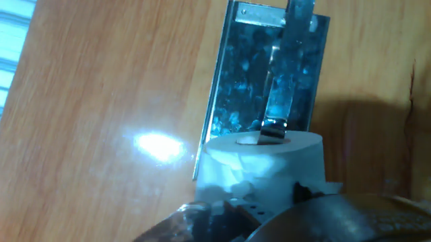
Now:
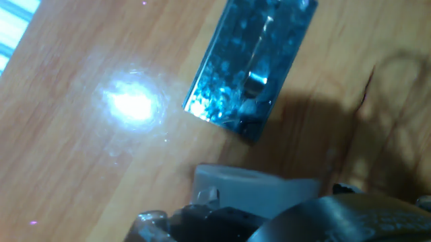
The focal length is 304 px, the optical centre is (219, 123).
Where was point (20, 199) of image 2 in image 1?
out of view
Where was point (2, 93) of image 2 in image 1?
out of view
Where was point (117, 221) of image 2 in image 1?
out of view
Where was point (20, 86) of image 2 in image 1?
[6, 186]
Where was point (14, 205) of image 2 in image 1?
out of view
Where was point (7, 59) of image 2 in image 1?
out of view
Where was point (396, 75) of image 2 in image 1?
out of view
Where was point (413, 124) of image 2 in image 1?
out of view
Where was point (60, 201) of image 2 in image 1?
out of view
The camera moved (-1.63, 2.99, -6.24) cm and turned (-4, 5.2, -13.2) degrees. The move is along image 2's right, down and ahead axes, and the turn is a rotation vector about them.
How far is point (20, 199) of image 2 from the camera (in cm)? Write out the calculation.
Match in image 1: out of view, so can't triangulate
Estimated depth ≈ 33.5 cm
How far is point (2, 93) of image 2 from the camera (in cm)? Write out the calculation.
Match in image 1: out of view, so can't triangulate
Estimated depth ≈ 32.9 cm
